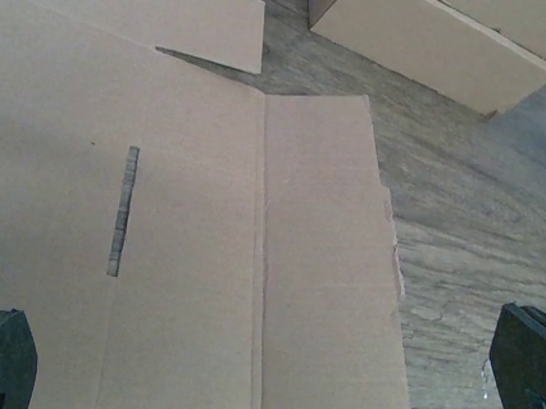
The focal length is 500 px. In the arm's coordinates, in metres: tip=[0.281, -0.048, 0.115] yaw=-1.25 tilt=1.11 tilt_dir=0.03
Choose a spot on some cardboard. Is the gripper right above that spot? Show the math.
Cardboard: pixel (385, 19)
Spot straight below the gripper: (110, 407)
Offset right in the picture ≈ 0.133 m
Offset up in the picture ≈ 0.233 m
Picture right, in the arm's axes = (cos(yaw), sin(yaw)) = (cos(-1.25), sin(-1.25)) = (0.315, -0.949)
Picture up, in the arm's axes = (-sin(yaw), cos(yaw)) = (0.949, 0.315)
Move = offset right × picture right + offset up × picture up = 0.133 × (0.315, -0.949) + 0.233 × (0.949, 0.315) = (0.263, -0.053) m
Goal = tip + move = (0.281, -0.048) + (0.263, -0.053) = (0.544, -0.101) m
Distance to move = √(0.263² + (-0.053)²) = 0.268 m
Lined up (within 0.02 m)? 0.268 ≥ 0.02, so no
